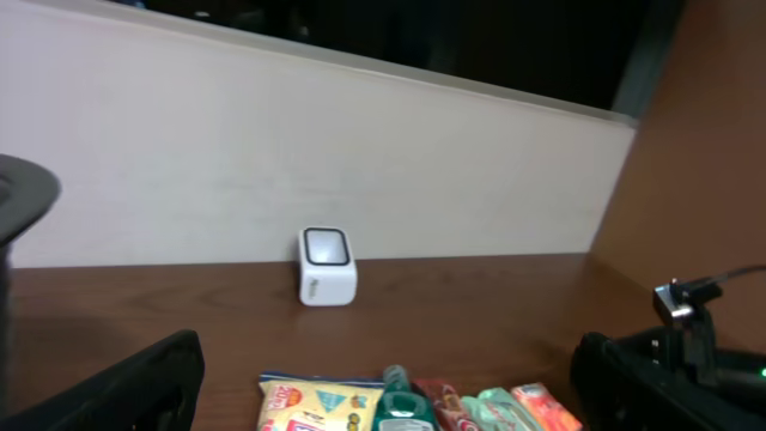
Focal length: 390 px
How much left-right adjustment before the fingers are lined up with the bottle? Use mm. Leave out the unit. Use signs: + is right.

21

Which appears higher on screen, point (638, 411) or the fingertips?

The fingertips.

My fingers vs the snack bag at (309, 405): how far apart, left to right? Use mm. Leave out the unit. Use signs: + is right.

-75

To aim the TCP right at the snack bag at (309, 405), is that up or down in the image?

down

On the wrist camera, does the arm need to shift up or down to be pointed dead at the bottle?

down

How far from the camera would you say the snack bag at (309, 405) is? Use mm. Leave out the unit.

382

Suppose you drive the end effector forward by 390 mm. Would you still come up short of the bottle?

No.

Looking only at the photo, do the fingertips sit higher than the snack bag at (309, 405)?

Yes.

